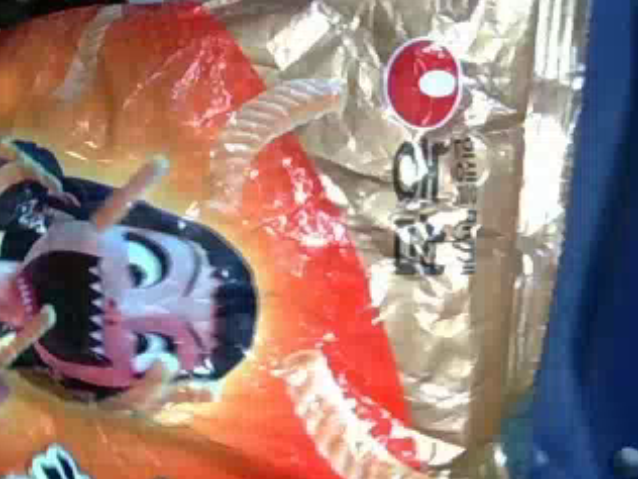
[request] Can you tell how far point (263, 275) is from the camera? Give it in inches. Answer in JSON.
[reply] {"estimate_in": 6.3}
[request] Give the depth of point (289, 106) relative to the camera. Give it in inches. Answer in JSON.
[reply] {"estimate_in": 6.1}
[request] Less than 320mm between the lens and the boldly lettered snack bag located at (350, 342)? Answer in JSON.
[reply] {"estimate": true}
